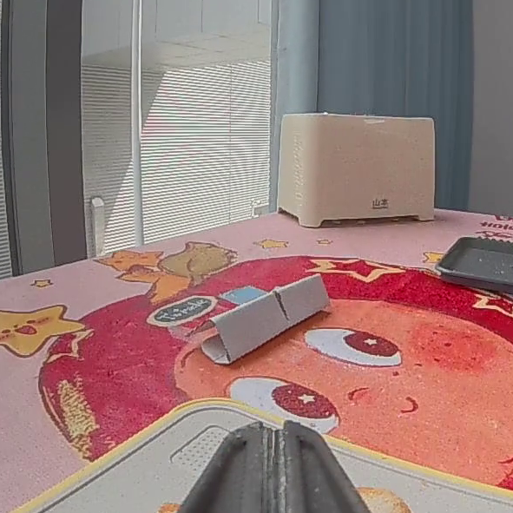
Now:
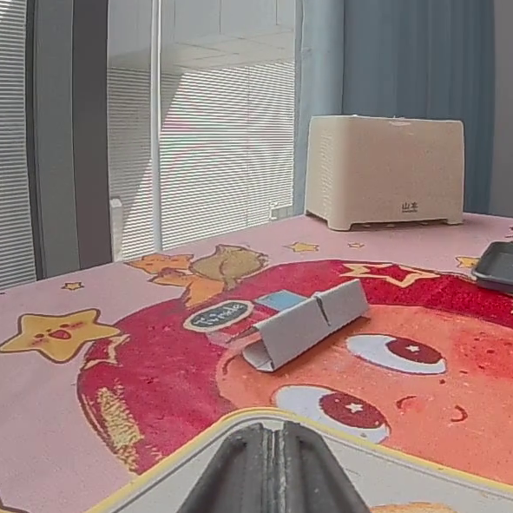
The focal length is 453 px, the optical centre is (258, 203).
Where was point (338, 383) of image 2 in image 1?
[293, 375]
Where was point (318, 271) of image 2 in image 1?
[285, 267]
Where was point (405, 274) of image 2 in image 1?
[370, 269]
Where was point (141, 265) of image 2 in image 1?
[111, 262]
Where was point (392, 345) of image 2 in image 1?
[350, 338]
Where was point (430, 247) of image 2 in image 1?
[398, 243]
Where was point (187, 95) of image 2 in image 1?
[167, 92]
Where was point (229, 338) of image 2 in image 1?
[190, 332]
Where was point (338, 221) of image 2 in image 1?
[309, 218]
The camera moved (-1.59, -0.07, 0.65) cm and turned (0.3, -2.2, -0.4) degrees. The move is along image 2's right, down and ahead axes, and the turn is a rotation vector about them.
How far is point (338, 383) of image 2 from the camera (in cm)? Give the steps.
In image 1: (293, 375)
Lens distortion: too large to triangulate
Depth by eye ≈ 24.3 cm
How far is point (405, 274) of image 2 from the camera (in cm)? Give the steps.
In image 1: (370, 269)
Lens distortion: too large to triangulate
Depth by eye ≈ 43.1 cm
